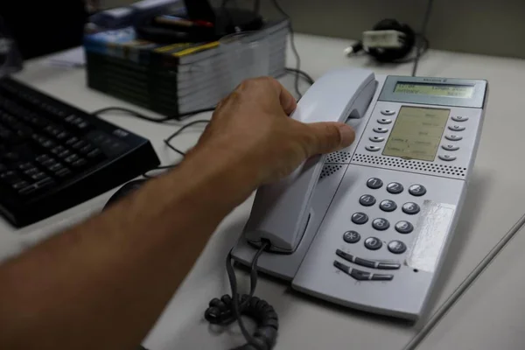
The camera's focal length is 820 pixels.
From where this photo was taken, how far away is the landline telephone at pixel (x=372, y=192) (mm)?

694 mm

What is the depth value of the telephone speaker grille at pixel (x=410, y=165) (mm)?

709 mm

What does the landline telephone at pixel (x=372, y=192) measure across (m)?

0.168 m

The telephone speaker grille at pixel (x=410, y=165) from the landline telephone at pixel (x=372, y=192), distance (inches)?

1.8 in

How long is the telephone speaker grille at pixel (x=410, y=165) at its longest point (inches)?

3.9 in

